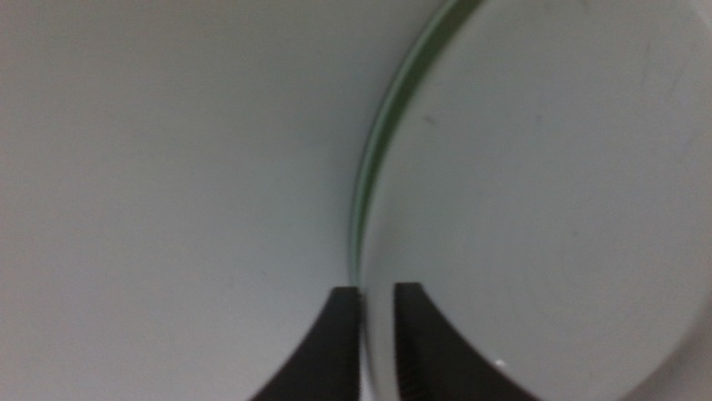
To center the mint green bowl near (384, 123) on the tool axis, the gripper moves 0.1 inches right and 1.5 inches up.
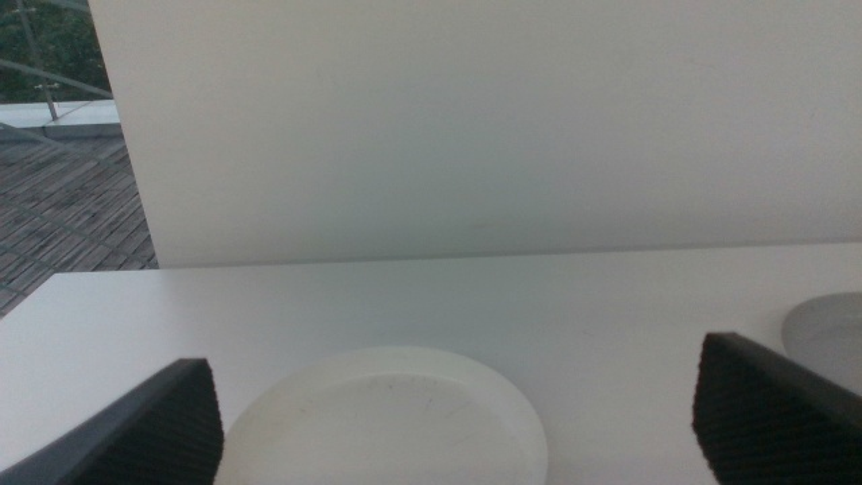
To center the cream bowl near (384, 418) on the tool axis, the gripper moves 1.3 inches left and 6.9 inches down.
